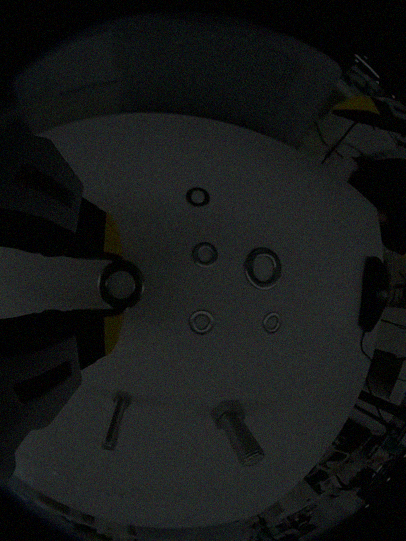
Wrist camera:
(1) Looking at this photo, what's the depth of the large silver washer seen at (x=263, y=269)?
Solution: 14.2 cm
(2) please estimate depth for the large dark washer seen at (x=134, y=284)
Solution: 12.3 cm
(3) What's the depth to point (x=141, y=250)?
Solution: 12.5 cm
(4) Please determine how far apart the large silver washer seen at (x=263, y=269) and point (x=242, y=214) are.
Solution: 4.8 cm
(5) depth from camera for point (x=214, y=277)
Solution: 13.5 cm
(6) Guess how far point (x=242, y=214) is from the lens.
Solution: 14.1 cm
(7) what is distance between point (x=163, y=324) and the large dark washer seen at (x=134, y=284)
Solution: 3.5 cm
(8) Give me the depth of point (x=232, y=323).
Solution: 13.7 cm
